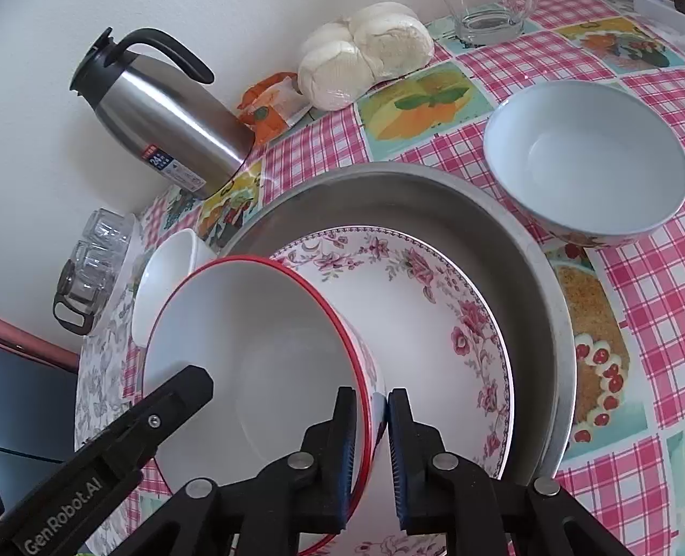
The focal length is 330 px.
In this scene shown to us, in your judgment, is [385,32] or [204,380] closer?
[204,380]

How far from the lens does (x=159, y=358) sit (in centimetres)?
13.5

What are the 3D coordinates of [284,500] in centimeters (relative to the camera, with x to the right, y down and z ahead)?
(-1.4, 4.9, 6.1)

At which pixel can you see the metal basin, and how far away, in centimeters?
(523, 264), 11.7 centimeters

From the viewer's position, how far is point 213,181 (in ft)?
1.34

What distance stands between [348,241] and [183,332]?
0.10 metres

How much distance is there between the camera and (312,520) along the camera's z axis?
0.197 feet

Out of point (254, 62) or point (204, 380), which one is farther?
point (254, 62)

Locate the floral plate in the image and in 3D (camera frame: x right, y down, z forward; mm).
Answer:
[415, 307], at (35, 14, 159)

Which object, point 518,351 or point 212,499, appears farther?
point 518,351

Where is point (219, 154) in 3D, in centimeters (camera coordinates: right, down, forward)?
(-16.1, -16.3, 39.0)

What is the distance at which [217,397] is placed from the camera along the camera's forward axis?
0.15 metres

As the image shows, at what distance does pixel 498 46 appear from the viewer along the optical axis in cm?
26.1

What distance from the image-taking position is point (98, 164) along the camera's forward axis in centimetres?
50.8

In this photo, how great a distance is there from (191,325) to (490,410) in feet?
0.44

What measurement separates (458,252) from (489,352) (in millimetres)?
58

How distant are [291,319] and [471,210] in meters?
0.10

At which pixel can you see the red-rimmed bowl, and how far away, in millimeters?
(253, 372), 161 millimeters

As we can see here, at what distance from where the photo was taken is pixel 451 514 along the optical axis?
2.26 inches

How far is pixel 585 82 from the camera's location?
0.438ft
